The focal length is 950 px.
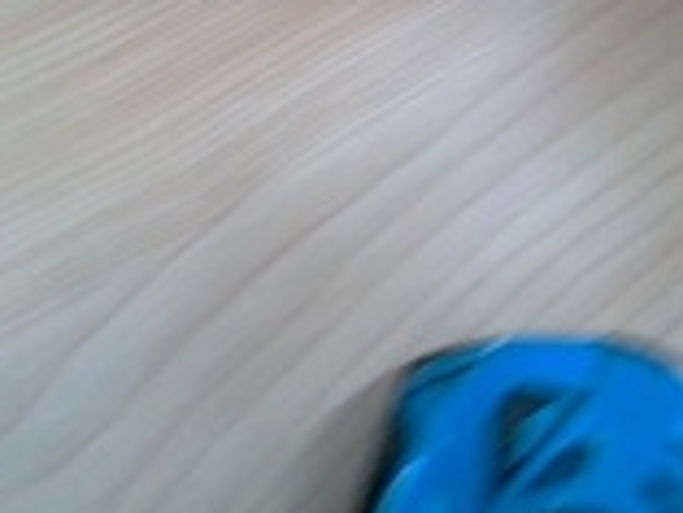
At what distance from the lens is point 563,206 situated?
0.598 ft

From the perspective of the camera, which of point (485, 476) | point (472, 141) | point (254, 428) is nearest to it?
point (485, 476)

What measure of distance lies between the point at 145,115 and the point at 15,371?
0.057 metres

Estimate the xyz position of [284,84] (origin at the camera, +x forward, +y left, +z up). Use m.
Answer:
(0.194, 0.012, 0.036)

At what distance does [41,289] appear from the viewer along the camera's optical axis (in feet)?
0.575

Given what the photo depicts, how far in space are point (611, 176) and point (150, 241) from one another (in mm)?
90

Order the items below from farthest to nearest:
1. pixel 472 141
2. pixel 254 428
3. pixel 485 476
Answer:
pixel 472 141, pixel 254 428, pixel 485 476

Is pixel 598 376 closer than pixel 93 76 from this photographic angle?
Yes

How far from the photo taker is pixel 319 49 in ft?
0.648

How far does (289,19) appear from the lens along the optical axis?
201 millimetres

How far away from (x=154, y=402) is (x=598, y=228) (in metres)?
0.087

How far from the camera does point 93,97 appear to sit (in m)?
0.193

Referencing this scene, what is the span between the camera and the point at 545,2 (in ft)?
0.665

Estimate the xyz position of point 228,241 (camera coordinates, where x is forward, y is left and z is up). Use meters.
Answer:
(0.179, 0.022, 0.003)

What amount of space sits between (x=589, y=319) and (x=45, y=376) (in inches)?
3.83

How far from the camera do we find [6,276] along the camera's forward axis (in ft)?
0.578

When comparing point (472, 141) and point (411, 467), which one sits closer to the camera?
point (411, 467)

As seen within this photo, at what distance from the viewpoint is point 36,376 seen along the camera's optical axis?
16.8 cm

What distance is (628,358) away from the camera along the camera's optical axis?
0.468 feet

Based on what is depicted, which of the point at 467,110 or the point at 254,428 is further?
the point at 467,110

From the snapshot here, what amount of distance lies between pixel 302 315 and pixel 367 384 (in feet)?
0.056

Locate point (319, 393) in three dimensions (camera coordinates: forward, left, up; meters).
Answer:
(0.167, 0.004, -0.023)

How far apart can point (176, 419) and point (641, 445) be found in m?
0.076
